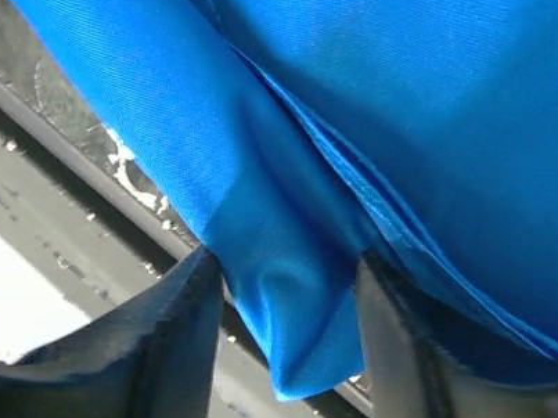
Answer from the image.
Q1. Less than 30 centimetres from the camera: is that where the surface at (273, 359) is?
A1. yes

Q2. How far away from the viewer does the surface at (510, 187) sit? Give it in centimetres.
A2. The camera is 10.8 centimetres from the surface at (510, 187).

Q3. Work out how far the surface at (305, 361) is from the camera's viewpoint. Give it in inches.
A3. I'd estimate 5.7 inches.

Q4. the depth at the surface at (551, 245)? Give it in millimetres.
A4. 111 millimetres, roughly.

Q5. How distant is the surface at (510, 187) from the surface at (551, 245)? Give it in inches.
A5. ~0.6 inches

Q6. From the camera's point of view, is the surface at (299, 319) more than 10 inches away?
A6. no

